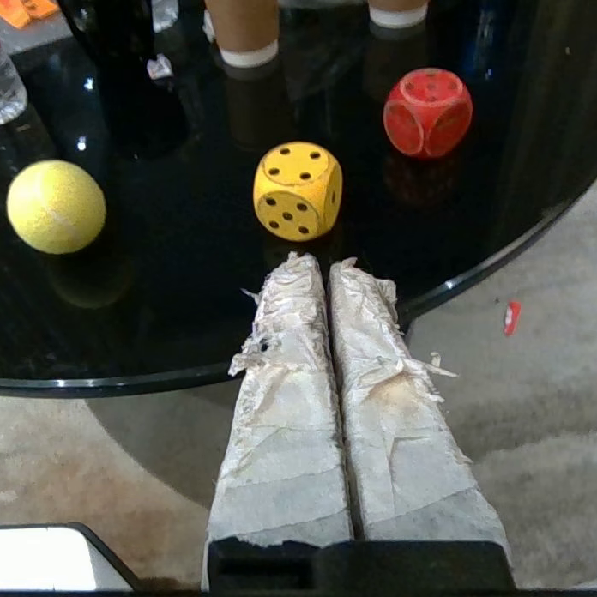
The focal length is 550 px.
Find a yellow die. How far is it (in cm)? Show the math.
Location: (298, 190)
Opposite edges: (292, 241), (303, 142)
Size in the image = √((303 − 292)² + (241 − 142)²) = 100 px
Physical size ≈ 6.7 cm
Distance from the camera = focal length × physical size ÷ size in the image = 550 × 6.7 ÷ 100 = 36.9 cm
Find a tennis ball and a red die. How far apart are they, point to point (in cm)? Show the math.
Tennis ball: pixel (55, 207), depth ≈ 35.9 cm
Red die: pixel (428, 111), depth ≈ 38.8 cm
Offset across the image ≈ 26.2 cm
Depth offset = 38.8 − 35.9 = 2.9 cm
Distance = √(offset across the image² + depth offset²) = √(26.2² + 2.9²) = 26.4 cm
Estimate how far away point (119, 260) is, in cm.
39.6
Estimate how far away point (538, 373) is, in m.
0.76
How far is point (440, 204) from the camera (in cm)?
39.2
